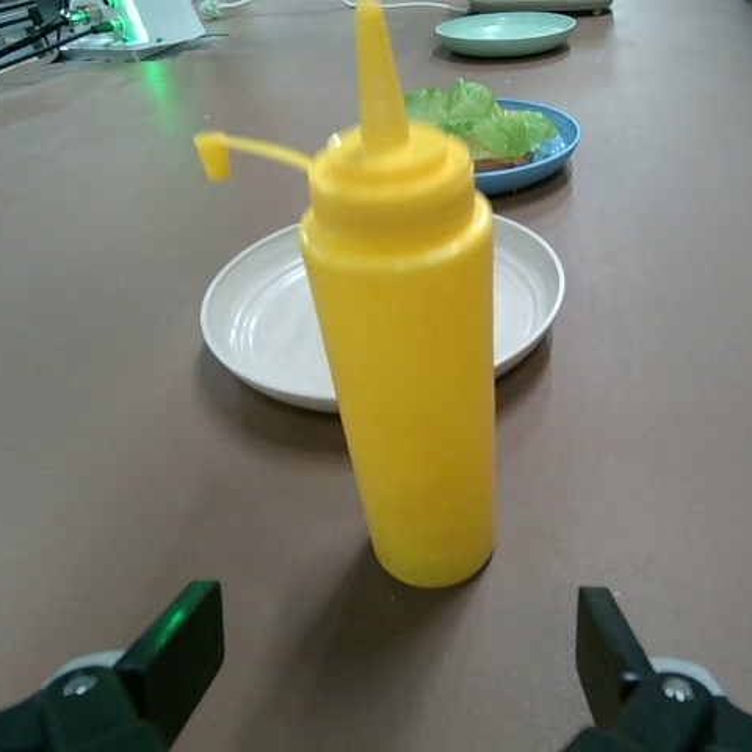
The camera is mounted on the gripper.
[request] the 3d offset from hand to the blue plate seen at (555, 152) in hand frame
No need to be exact.
[reply] Move the gripper 4 inches right, 8 inches up and 14 inches forward.
